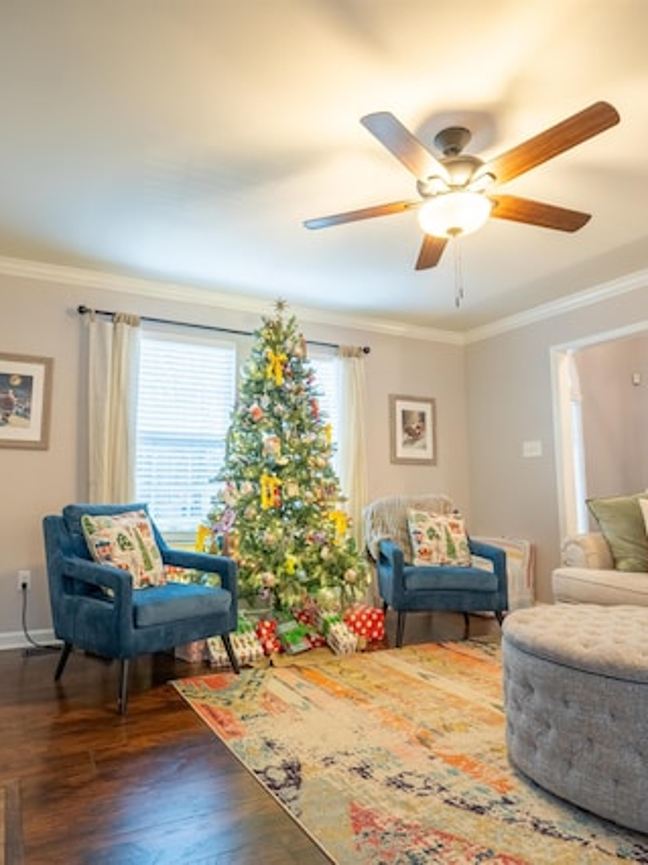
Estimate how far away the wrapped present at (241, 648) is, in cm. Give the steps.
Edges: (205, 654), (263, 650)
Actual size ≈ 32.7 cm
Size in pixels = √((263 - 205)² + (654 - 650)²) = 58 px
Focal length ≈ 560 px
Distance = focal length · actual size / size in pixels = 560 · 32.7 / 58 = 315.7 cm
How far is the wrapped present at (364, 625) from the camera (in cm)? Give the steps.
Edges: (342, 619), (385, 619)
Actual size ≈ 27.0 cm
Size in pixels = 385 - 342 = 43 px
Distance = focal length · actual size / size in pixels = 560 · 27.0 / 43 = 351.6 cm
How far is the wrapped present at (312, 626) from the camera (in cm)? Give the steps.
Edges: (307, 599), (315, 647)
Actual size ≈ 30.8 cm
Size in pixels = √((315 - 307)² + (647 - 599)²) = 49 px
Distance = focal length · actual size / size in pixels = 560 · 30.8 / 49 = 352.0 cm
